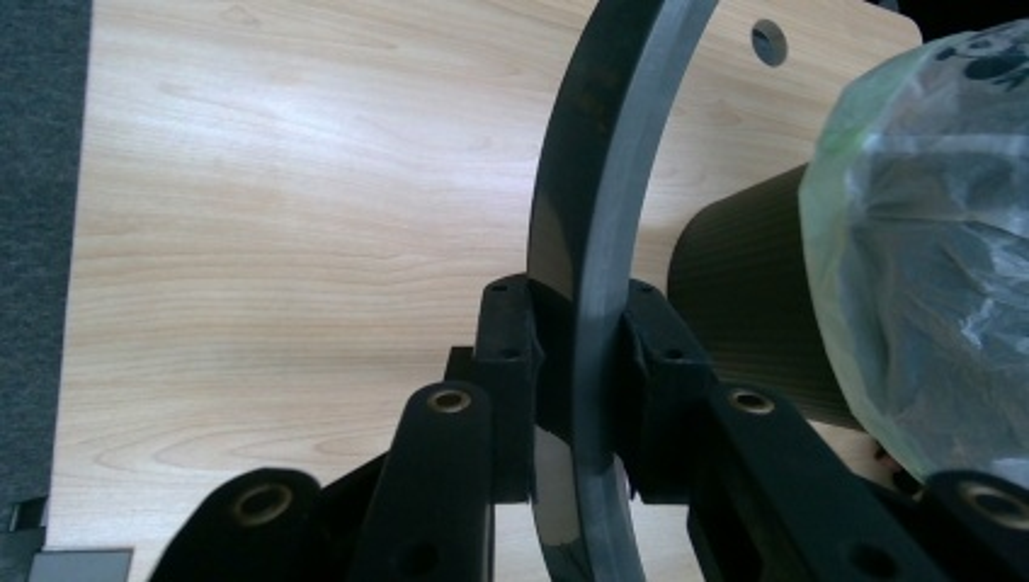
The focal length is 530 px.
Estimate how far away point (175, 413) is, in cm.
31.3
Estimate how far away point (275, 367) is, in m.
0.336
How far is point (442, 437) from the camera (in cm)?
6.4
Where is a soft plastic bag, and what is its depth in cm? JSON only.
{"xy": [916, 178], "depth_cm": 24.2}
